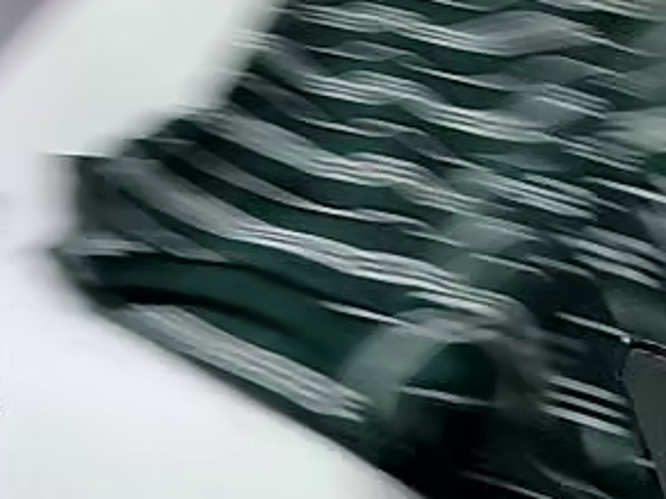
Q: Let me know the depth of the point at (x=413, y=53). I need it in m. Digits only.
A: 0.333
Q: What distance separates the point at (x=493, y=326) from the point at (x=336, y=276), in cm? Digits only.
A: 6.3
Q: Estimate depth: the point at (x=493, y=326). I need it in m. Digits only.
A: 0.204
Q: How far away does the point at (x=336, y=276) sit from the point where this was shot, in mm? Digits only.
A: 247
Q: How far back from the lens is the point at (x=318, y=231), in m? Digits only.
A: 0.267
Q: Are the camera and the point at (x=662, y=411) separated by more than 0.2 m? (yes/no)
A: No.
